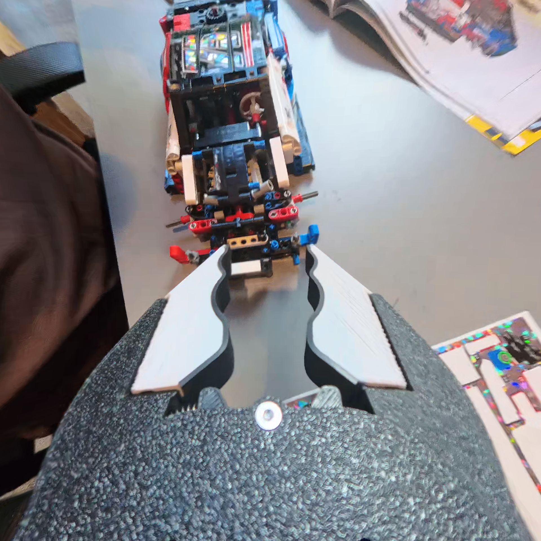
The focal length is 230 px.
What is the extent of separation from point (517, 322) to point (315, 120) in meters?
0.244

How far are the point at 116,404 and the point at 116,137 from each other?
29.6 centimetres

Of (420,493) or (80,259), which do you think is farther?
(80,259)

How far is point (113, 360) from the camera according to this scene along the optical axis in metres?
0.068

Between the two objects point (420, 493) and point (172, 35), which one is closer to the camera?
point (420, 493)

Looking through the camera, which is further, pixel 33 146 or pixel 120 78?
pixel 120 78

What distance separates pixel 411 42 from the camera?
237mm

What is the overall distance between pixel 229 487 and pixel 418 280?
0.618ft

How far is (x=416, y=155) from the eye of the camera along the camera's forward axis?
0.212 meters

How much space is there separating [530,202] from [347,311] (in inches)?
8.90

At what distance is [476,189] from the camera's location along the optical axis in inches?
7.76

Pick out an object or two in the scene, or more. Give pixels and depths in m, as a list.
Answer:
- holographic-edged white sticker sheet (491,380): 0.154 m
- flat grey tabletop (410,234): 0.191 m

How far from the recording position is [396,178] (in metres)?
0.207

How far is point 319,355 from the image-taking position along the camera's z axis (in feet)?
0.229

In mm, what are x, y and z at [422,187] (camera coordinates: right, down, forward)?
(135, -74, 202)

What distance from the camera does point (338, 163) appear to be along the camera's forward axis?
0.217 metres

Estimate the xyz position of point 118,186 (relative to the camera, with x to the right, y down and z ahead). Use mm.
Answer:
(-155, -85, 232)

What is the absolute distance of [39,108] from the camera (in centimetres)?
77.1
